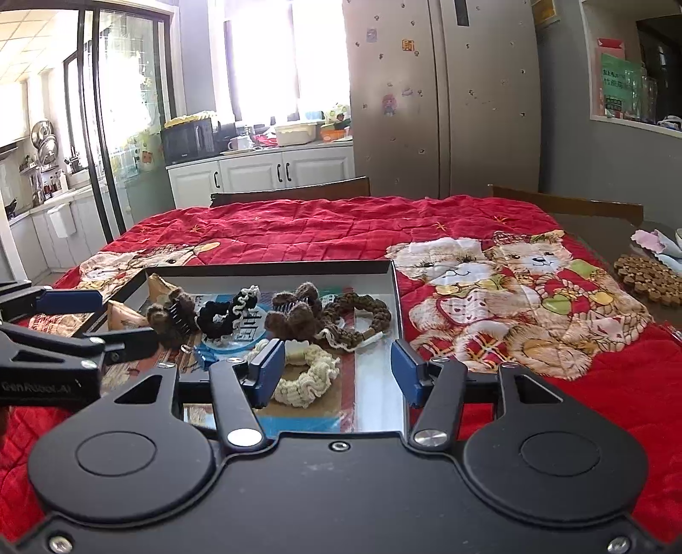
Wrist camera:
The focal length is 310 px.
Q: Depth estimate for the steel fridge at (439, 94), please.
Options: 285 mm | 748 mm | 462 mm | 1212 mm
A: 1212 mm
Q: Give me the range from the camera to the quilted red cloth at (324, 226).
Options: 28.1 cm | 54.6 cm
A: 54.6 cm
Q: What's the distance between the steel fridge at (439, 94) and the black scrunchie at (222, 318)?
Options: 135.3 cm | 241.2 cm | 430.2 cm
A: 135.3 cm
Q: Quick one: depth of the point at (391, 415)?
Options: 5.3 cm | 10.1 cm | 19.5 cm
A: 19.5 cm
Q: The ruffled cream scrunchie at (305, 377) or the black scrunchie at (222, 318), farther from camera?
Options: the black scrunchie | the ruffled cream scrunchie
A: the black scrunchie
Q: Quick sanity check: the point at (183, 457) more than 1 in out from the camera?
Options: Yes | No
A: Yes
